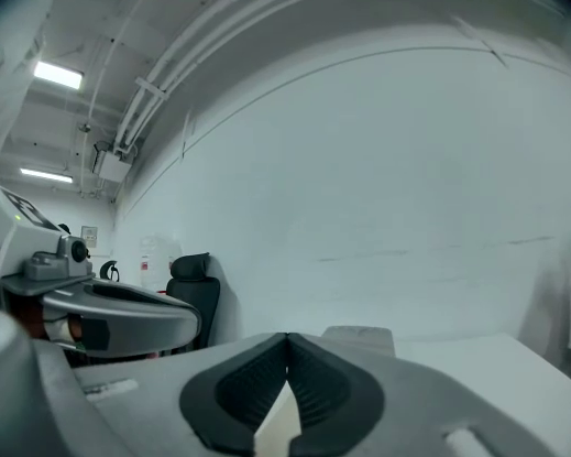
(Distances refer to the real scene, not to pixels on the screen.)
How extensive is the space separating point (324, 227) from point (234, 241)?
49.3cm

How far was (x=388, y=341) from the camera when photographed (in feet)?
1.062

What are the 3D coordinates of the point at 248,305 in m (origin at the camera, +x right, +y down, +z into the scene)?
(-0.192, 0.388, 0.776)

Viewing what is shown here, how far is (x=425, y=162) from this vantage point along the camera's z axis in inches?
19.86

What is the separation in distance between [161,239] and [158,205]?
705 millimetres

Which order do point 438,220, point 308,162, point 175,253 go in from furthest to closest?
point 175,253, point 308,162, point 438,220

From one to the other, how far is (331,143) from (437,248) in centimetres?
59.9

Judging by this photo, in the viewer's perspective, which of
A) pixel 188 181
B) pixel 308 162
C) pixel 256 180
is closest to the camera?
pixel 308 162

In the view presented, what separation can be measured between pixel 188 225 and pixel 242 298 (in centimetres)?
73.7

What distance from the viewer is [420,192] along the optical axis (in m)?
0.501

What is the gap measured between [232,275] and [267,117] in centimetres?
96.2

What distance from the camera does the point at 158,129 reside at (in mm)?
2226

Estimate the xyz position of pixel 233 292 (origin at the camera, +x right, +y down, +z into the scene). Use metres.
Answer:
(-0.282, 0.342, 0.836)

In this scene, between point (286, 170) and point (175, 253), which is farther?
point (175, 253)

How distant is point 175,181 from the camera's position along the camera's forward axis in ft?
4.683

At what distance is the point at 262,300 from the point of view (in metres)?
0.740

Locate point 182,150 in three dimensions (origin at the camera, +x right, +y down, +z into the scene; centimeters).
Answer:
(-102.3, -79.9, 145.6)

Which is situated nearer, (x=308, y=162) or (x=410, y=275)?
(x=410, y=275)

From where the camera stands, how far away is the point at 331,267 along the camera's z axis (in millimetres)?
614

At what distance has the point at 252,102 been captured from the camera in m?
1.054

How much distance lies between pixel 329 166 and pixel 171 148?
1960 mm

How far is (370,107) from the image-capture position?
643 millimetres

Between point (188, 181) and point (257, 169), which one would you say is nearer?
point (257, 169)
